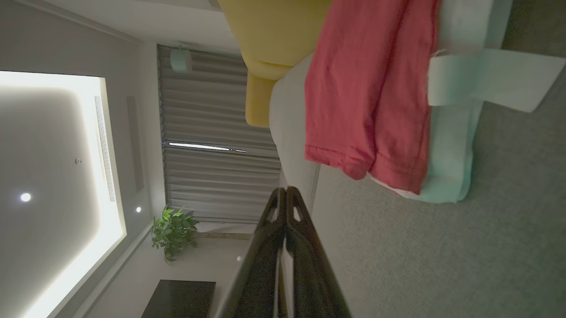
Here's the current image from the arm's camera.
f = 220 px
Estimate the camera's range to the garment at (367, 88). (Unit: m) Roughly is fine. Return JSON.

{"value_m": 0.15}

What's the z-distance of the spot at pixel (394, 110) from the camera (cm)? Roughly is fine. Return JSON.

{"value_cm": 14}

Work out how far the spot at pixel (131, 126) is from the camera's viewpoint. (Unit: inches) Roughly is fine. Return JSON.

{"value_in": 126}

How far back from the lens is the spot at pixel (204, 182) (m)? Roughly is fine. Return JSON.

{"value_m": 3.94}

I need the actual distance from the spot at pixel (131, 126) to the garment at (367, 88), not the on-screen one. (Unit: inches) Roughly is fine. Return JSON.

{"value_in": 153}

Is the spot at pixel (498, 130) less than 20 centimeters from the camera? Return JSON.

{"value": true}

